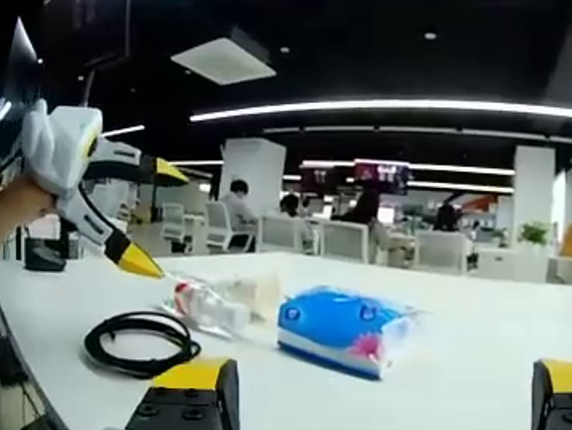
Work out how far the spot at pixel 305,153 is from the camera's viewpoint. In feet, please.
about 18.9 feet
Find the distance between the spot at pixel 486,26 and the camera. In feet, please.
about 8.5 feet
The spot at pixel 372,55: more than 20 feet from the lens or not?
nope
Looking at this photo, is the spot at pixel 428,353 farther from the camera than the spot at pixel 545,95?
nope
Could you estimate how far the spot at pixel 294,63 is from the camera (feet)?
about 13.9 feet
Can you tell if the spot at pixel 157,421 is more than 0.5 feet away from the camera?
nope
